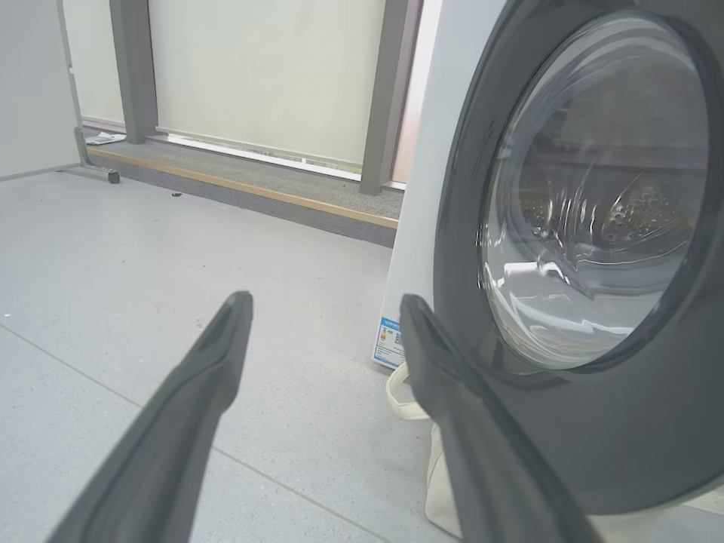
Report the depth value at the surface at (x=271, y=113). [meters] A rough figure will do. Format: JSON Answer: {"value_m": 1.69}
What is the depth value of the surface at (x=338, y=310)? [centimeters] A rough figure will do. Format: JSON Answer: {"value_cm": 103}
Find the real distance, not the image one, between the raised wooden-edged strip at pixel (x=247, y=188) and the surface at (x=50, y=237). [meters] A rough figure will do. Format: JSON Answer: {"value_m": 0.74}
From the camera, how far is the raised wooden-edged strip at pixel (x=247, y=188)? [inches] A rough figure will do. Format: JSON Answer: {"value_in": 62}
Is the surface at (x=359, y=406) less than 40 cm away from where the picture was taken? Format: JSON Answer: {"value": false}
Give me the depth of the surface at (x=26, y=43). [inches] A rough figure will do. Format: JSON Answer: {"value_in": 48}
